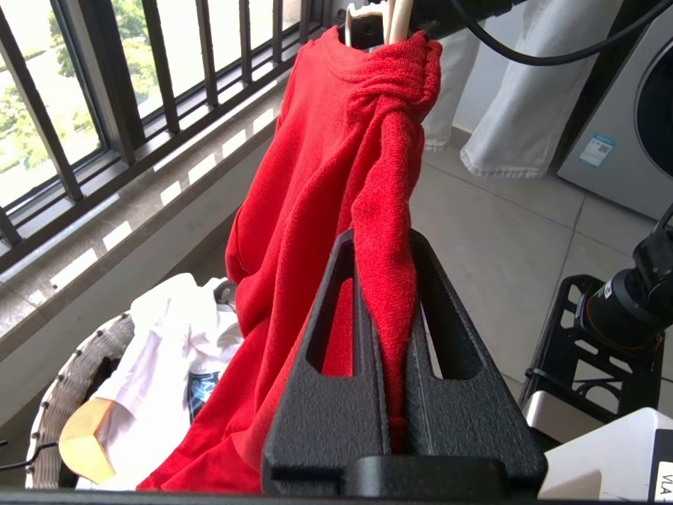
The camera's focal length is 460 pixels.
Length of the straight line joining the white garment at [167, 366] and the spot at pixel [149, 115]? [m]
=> Estimated: 0.571 m.
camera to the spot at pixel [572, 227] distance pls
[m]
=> Approximately 1.442 m.
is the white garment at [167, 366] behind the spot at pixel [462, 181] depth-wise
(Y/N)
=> N
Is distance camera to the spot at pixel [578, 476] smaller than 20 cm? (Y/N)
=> N
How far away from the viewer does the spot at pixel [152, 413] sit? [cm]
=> 63.9 cm.
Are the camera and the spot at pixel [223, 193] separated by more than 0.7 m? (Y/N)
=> Y
